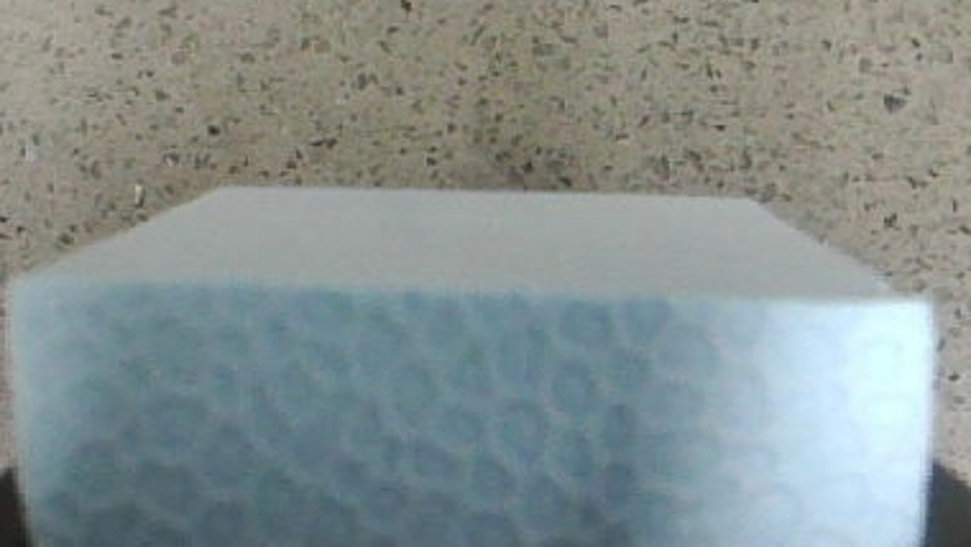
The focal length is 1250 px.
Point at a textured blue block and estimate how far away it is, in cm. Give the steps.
Location: (466, 515)
Edges: (29, 515), (921, 515)
Size in pixels = 921 - 29 = 892 px
True size: about 5.9 cm
Depth = focal length * true size / size in pixels = 1250 * 5.9 / 892 = 8.3 cm
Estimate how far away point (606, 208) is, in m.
0.122
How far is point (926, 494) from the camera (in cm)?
8.4
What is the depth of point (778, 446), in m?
0.082
